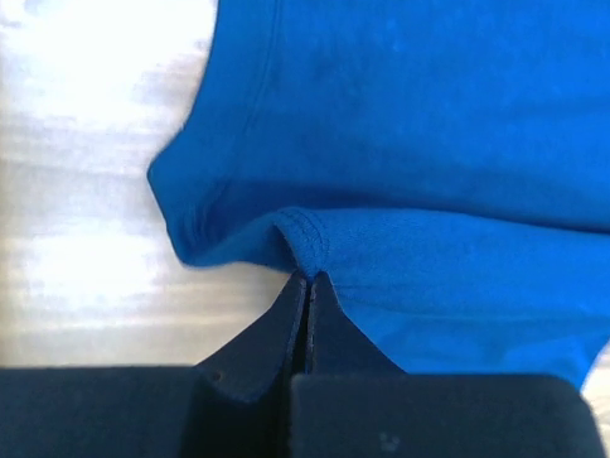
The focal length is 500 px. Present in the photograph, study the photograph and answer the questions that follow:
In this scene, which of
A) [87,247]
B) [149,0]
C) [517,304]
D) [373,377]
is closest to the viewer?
[373,377]

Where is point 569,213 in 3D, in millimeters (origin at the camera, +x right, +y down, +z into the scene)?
(136, -8, 246)

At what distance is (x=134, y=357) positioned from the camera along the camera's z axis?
9.09 inches

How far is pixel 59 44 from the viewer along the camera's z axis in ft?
0.62

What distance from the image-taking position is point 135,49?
194mm

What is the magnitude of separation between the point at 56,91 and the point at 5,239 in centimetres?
6.4

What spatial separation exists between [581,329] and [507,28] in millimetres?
169

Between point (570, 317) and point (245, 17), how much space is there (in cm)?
22.5

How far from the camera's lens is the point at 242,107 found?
0.20 m

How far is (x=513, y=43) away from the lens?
21.7cm

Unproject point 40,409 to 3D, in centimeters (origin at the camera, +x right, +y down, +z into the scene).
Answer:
(-1.7, 1.2, 3.3)

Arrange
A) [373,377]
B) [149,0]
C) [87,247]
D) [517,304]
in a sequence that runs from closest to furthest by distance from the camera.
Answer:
[373,377], [149,0], [87,247], [517,304]

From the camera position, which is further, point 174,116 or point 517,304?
point 517,304

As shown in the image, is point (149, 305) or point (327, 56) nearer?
point (327, 56)

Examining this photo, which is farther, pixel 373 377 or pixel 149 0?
pixel 149 0

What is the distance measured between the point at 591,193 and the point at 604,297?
0.06 meters

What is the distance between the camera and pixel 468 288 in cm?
23.6

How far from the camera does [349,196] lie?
0.22 meters

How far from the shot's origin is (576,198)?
0.799ft

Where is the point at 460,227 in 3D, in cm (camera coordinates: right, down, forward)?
(7.3, -0.1, 22.7)

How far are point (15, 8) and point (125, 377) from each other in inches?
7.81

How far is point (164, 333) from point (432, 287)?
0.13 m

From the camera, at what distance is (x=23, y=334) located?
0.22 m
